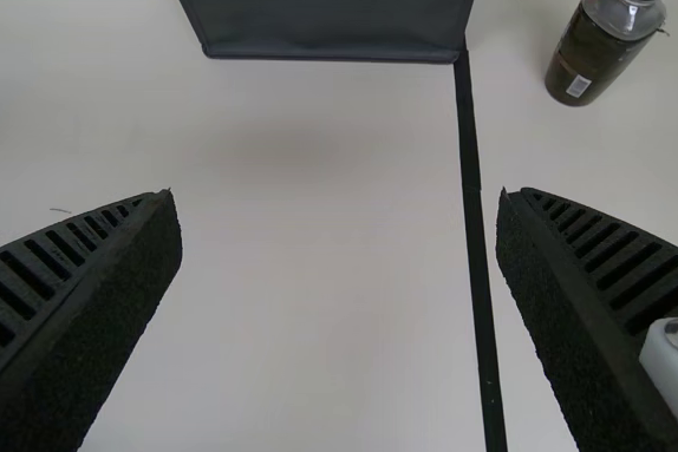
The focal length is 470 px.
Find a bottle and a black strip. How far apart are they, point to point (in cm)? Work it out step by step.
Bottle: pixel (619, 17), depth ~ 40.1 cm
Black strip: pixel (493, 412), depth ~ 38.3 cm
Gap across the image ~ 35.5 cm
Depth gap = 40.1 - 38.3 = 1.8 cm
Distance = sqrt(gap across the image**2 + depth gap**2) = sqrt(35.5**2 + 1.8**2) = 35.5 cm
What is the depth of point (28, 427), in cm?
6.3
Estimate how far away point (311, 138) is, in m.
0.49
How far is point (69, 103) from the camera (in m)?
0.51
